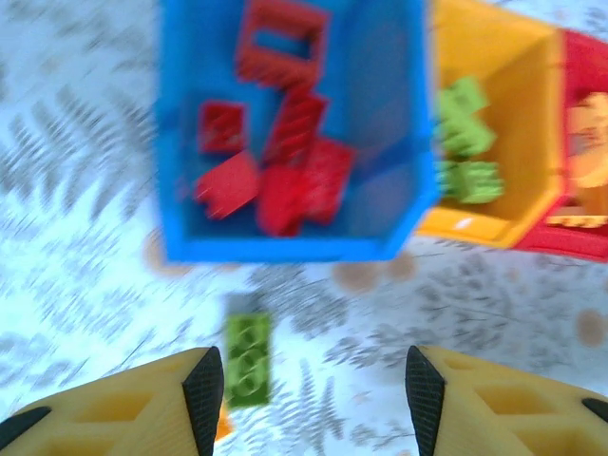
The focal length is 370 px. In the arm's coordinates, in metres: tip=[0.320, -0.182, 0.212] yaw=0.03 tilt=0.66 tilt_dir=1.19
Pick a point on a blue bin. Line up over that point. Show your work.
Blue bin: pixel (389, 114)
Where the gripper would land: (238, 312)
Gap right in the picture ≈ 0.090 m
Gap up in the picture ≈ 0.130 m
Picture right, in the arm's axes = (cos(yaw), sin(yaw)) = (cos(0.03), sin(0.03)) = (1.000, 0.030)
Picture up, in the arm's axes = (-sin(yaw), cos(yaw)) = (-0.030, 1.000)
Move = gap right · picture right + gap up · picture up = 0.090 · (1.000, 0.030) + 0.130 · (-0.030, 1.000) = (0.086, 0.133) m
Goal = tip + move = (0.320, -0.182) + (0.086, 0.133) = (0.406, -0.049) m
Length of the move = √(0.086² + 0.133²) = 0.158 m
Lined up before the move (within 0.02 m)? 0.158 ≥ 0.02, so no
